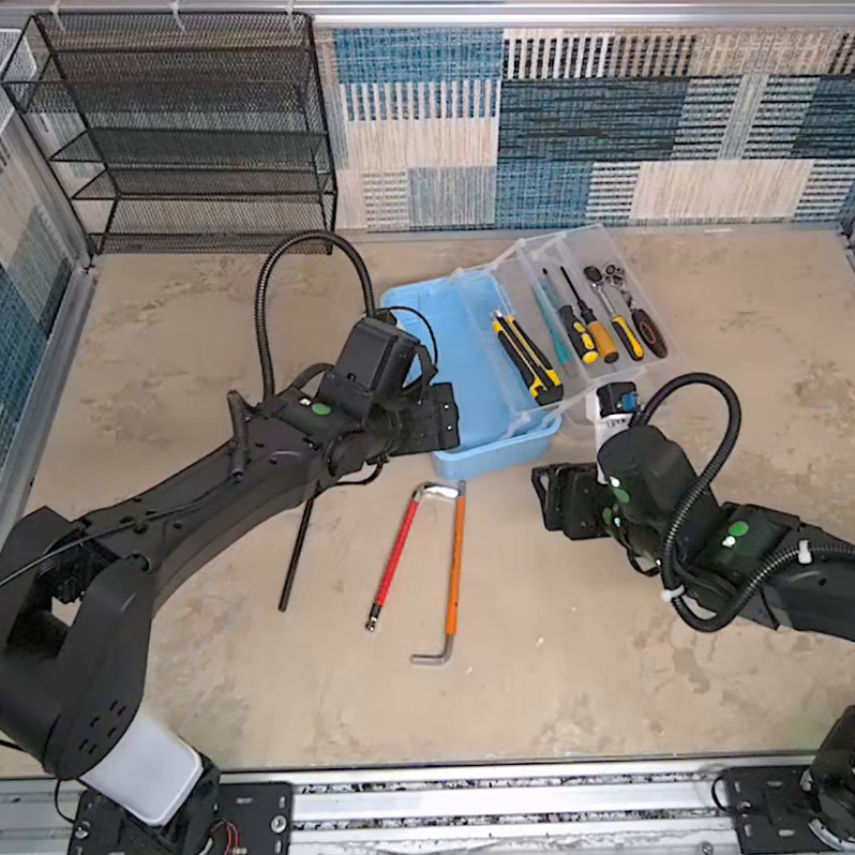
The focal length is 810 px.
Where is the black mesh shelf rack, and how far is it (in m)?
(166, 134), 1.125 m
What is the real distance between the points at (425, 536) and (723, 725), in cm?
35.8
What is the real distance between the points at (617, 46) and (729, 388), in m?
0.533
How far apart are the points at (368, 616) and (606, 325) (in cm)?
42.7
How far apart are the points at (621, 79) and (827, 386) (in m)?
0.483
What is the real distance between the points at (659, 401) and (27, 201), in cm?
90.0
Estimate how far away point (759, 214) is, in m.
1.265
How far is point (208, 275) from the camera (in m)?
1.192
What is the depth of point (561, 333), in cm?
95.6
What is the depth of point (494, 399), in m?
0.960
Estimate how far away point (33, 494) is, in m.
0.982
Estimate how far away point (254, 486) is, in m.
0.560
